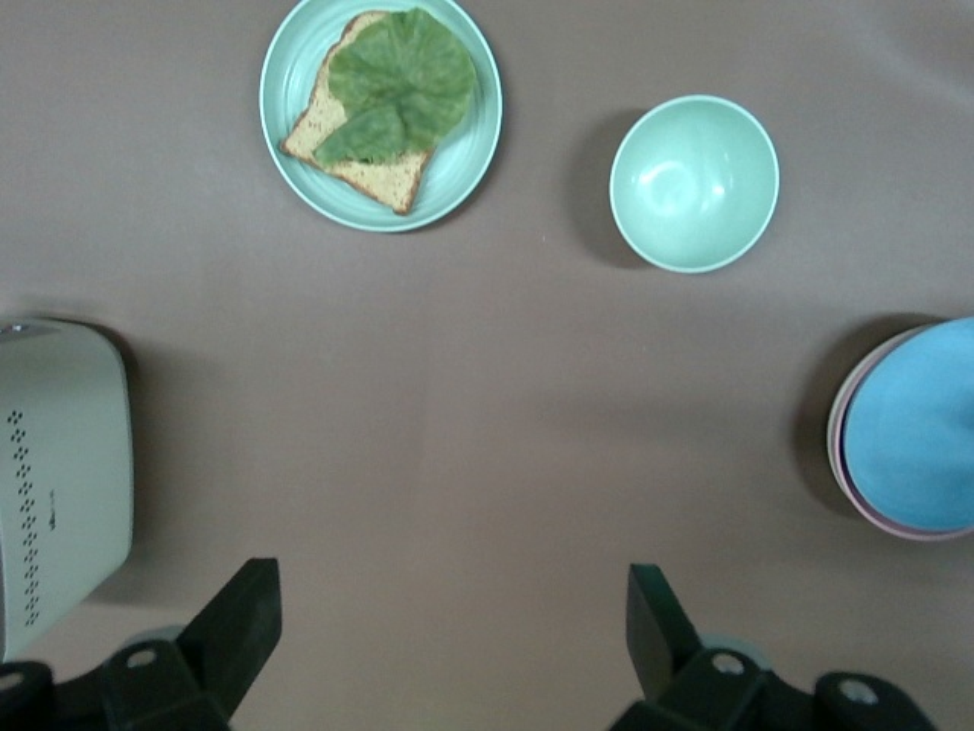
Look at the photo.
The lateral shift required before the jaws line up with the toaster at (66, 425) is 321 mm left.
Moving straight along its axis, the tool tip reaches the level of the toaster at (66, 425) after 291 mm.
